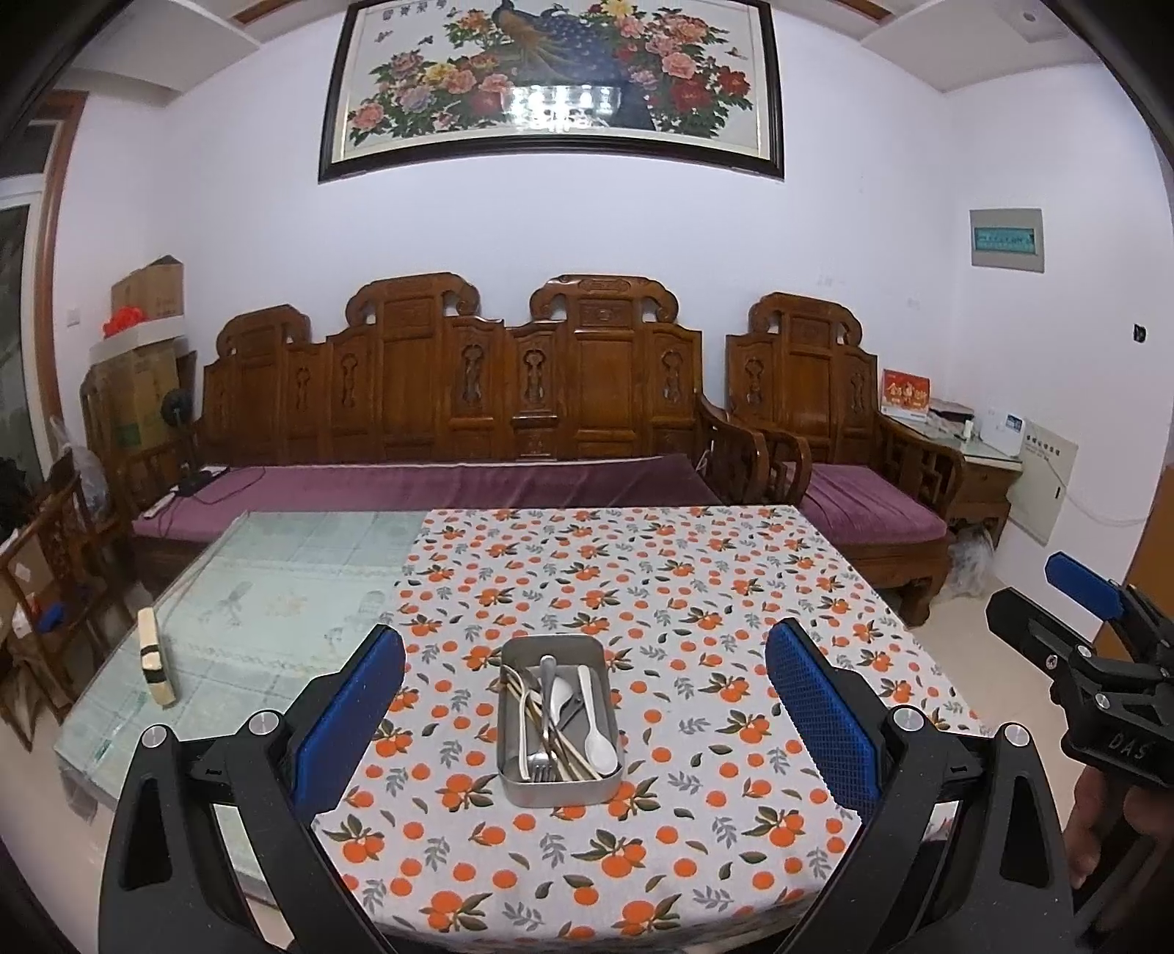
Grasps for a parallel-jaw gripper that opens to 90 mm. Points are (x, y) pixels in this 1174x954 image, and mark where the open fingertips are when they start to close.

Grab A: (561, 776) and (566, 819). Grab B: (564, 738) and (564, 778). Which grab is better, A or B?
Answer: A

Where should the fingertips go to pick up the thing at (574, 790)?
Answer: [[561, 778], [566, 817]]

